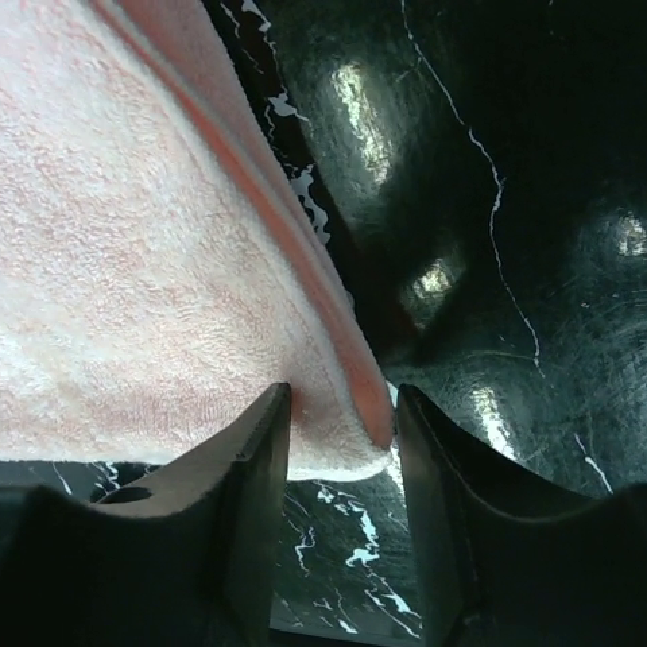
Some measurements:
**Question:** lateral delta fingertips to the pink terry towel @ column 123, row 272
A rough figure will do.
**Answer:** left by 0.06 metres

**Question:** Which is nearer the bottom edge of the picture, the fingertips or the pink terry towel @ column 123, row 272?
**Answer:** the fingertips

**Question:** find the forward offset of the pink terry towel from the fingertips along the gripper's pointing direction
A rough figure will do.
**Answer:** roughly 0.02 metres

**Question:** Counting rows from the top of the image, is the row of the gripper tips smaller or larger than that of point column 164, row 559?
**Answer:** smaller

